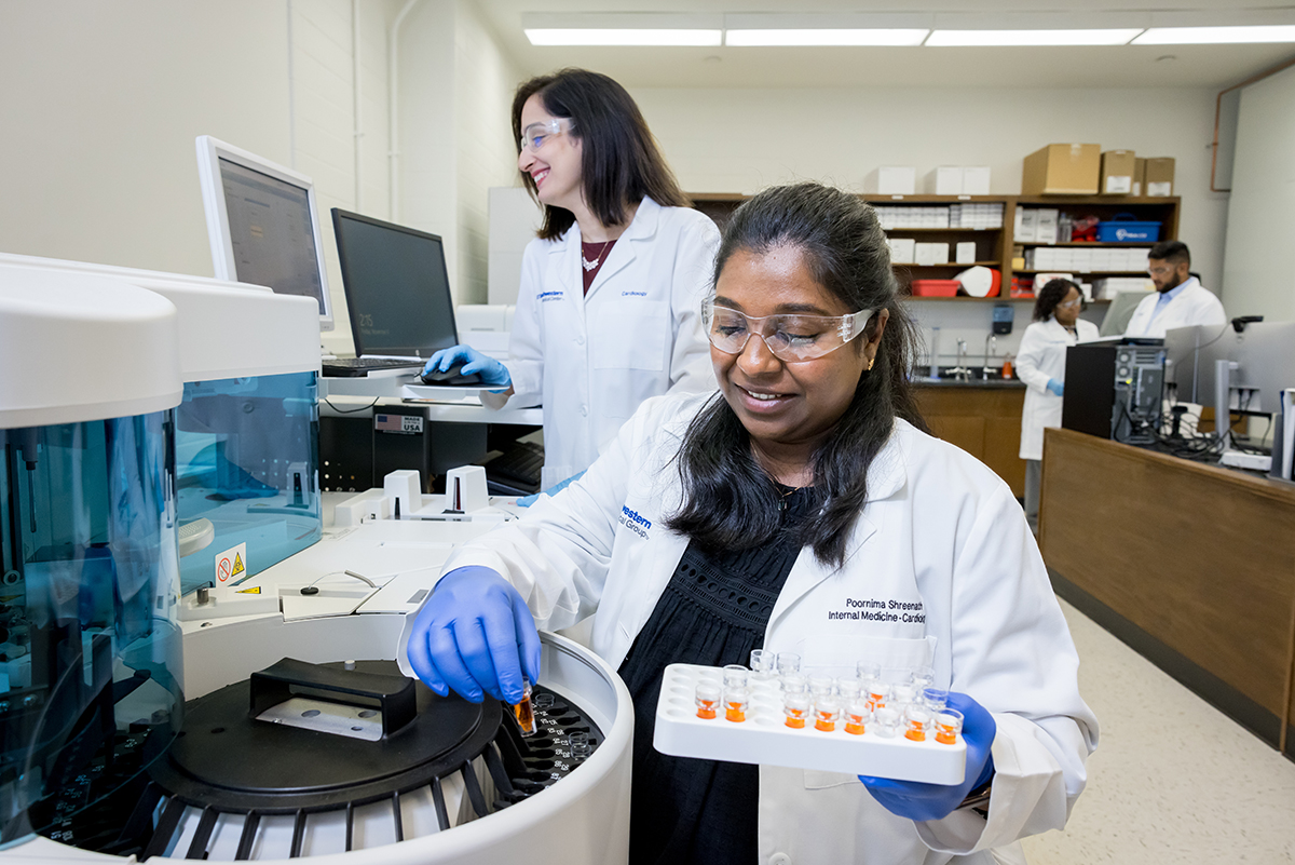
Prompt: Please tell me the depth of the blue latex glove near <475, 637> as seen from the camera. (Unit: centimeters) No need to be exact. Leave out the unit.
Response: 93

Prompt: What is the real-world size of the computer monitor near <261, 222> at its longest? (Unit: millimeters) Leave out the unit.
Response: 409

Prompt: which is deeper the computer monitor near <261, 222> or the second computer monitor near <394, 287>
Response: second computer monitor

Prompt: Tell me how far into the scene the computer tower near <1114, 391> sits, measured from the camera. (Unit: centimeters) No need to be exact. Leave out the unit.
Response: 334

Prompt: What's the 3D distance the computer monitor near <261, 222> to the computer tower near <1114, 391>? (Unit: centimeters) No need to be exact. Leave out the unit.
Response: 293

